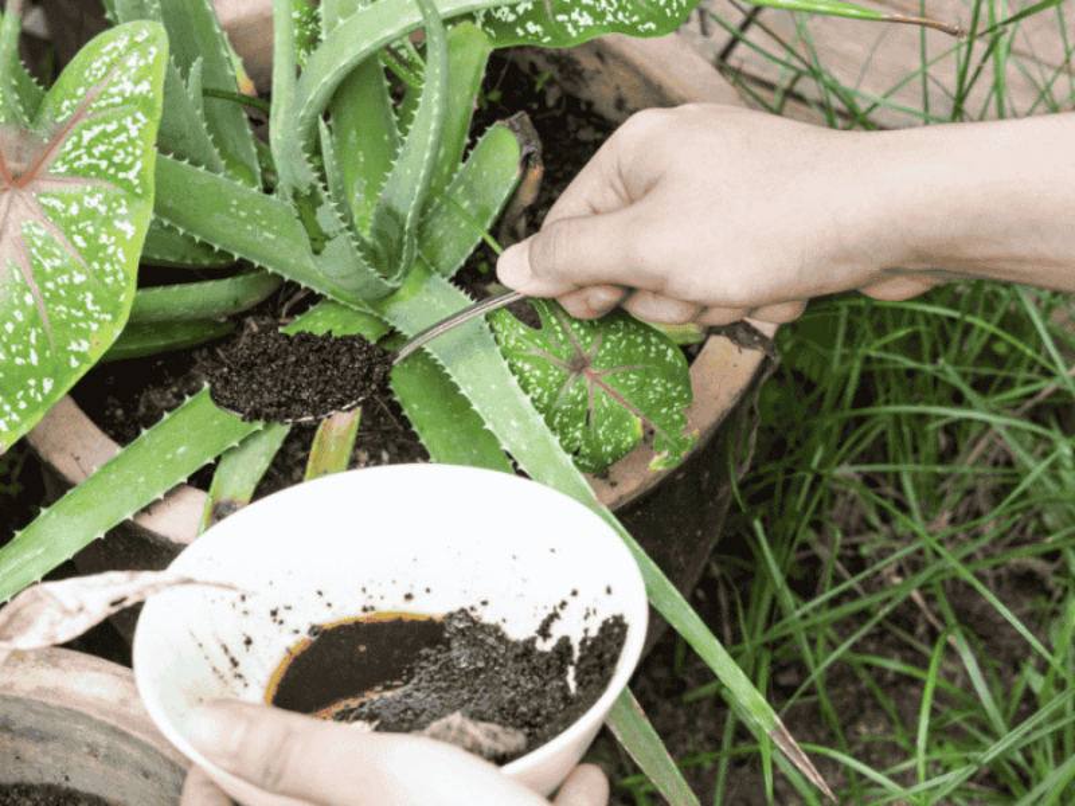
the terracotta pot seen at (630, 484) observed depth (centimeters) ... 45
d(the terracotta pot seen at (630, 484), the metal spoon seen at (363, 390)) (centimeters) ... 11
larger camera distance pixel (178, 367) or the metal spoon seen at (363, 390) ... pixel (178, 367)
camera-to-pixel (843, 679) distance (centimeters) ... 64
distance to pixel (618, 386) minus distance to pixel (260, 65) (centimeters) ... -9
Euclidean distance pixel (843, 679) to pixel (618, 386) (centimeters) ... 27
